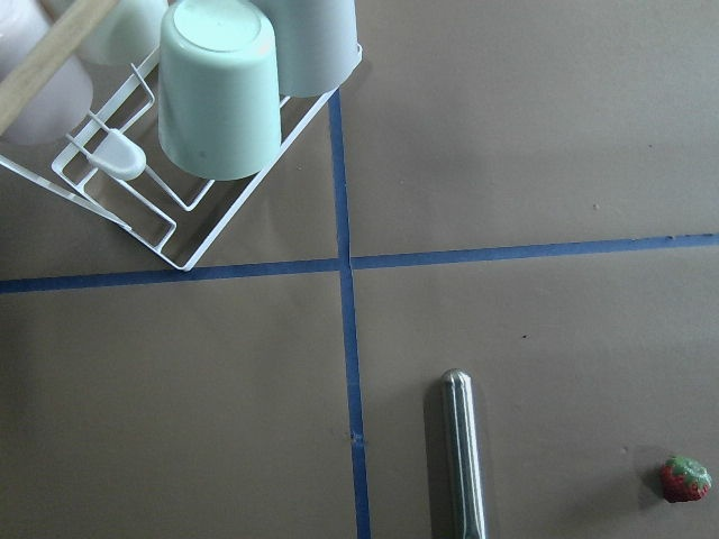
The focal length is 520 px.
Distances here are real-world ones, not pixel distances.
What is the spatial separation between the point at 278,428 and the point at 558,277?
249mm

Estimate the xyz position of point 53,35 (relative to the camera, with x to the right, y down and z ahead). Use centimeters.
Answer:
(-14.7, -11.4, 24.9)

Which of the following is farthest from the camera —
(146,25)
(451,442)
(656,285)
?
(656,285)

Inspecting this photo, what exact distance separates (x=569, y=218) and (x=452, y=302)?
0.118 meters

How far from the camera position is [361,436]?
39.6 centimetres

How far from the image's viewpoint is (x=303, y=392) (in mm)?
399

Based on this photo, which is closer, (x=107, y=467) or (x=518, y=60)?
(x=107, y=467)

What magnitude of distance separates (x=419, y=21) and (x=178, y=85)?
0.244m

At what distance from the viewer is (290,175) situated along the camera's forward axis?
1.369 ft

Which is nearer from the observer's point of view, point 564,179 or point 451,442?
point 451,442

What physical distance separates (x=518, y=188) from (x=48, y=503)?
17.00 inches

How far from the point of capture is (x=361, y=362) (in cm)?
40.3

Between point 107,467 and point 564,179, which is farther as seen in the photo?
point 564,179

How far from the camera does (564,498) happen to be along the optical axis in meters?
0.397

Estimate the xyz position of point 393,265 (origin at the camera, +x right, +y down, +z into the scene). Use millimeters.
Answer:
(27, -6, 412)

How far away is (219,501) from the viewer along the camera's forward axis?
0.387 meters

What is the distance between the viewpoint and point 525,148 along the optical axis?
16.82 inches

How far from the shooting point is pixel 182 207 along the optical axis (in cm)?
38.9

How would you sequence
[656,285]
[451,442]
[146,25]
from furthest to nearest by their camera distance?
[656,285]
[451,442]
[146,25]

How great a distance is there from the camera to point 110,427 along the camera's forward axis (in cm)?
39.0

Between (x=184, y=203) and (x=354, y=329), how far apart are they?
16.6cm

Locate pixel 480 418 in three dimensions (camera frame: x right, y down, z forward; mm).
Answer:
(92, 112, 402)

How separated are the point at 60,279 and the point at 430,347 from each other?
29.1 cm
